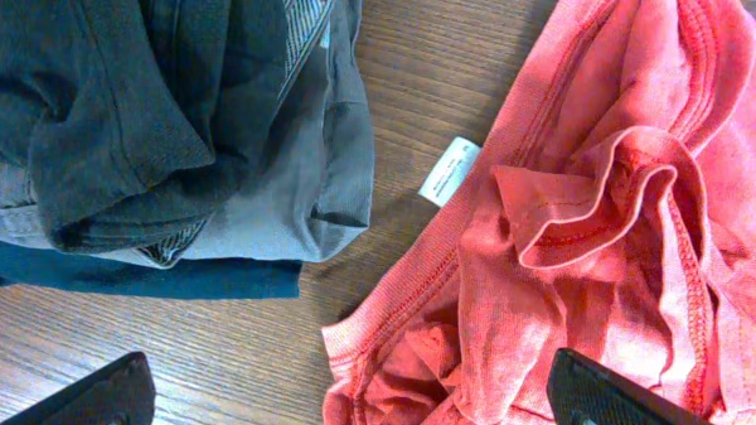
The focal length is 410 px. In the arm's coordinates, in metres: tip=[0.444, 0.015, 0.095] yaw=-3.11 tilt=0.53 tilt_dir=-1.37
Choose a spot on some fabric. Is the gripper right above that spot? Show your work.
Fabric: at (584, 251)
Going straight down, the gripper lands at: (370, 315)
Error right in the image ~ 0.079 m
Error up in the image ~ 0.030 m
Image right, in the arm's axes = (cos(yaw), sin(yaw)) = (cos(-3.11), sin(-3.11)) = (-1.000, -0.032)
Image up, in the arm's axes = (-sin(yaw), cos(yaw)) = (0.032, -1.000)
Move = error right * image right + error up * image up = 0.079 * (-1.000, -0.032) + 0.030 * (0.032, -1.000) = (-0.078, -0.033) m
Target = tip + move = (0.444, 0.015) + (-0.078, -0.033) = (0.366, -0.018) m
Length of the move = sqrt((-0.078)**2 + (-0.033)**2) = 0.085 m
Lined up (within 0.02 m)? 0.085 >= 0.02, so no
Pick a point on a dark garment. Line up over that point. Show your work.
Dark garment: at (228, 278)
Going straight down, the gripper lands at: (370, 315)
Error right in the image ~ -0.062 m
Error up in the image ~ 0.016 m
Image right, in the arm's axes = (cos(yaw), sin(yaw)) = (cos(-3.11), sin(-3.11)) = (-1.000, -0.032)
Image up, in the arm's axes = (-sin(yaw), cos(yaw)) = (0.032, -1.000)
Move = error right * image right + error up * image up = -0.062 * (-1.000, -0.032) + 0.016 * (0.032, -1.000) = (0.063, -0.014) m
Target = tip + move = (0.444, 0.015) + (0.063, -0.014) = (0.507, 0.001) m
Length of the move = sqrt(0.063**2 + (-0.014)**2) = 0.065 m
Lined up before moving (within 0.02 m)? 0.065 >= 0.02, so no
